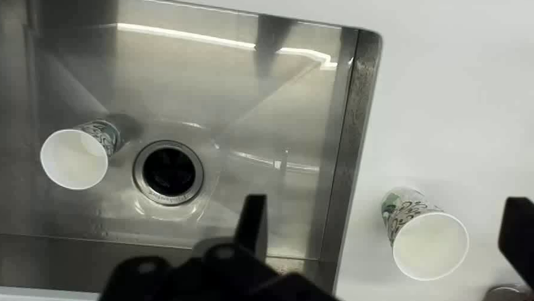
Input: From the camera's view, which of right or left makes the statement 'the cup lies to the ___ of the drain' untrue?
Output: left
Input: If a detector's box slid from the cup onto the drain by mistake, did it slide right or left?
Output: left
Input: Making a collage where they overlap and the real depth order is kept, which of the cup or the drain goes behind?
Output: the drain
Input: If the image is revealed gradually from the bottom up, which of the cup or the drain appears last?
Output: the drain
